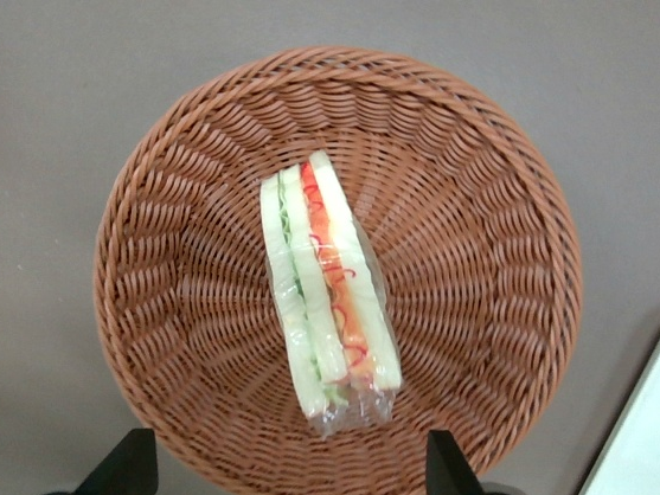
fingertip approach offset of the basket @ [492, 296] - 0.153m.
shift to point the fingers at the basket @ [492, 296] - Right 0.124m; up 0.023m.
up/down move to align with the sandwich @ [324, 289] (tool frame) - Up 0.041m.
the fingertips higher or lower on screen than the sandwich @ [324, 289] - Lower.
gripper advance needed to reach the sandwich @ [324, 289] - 0.073m.
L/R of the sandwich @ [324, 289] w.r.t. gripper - Right.
